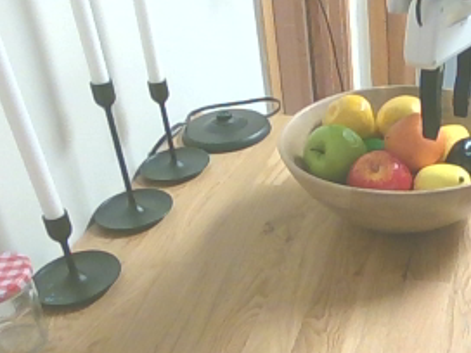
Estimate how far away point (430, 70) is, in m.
0.764
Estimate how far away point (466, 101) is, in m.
0.872
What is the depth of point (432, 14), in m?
0.707
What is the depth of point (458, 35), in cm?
76.9
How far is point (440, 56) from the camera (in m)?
0.739
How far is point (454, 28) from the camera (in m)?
0.756
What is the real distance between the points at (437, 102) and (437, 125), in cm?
3.0
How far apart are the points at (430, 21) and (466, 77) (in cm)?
16.8
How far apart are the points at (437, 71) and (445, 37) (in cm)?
4.1
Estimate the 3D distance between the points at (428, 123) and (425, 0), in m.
0.158
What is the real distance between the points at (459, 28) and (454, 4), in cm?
3.7
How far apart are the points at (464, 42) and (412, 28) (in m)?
0.099
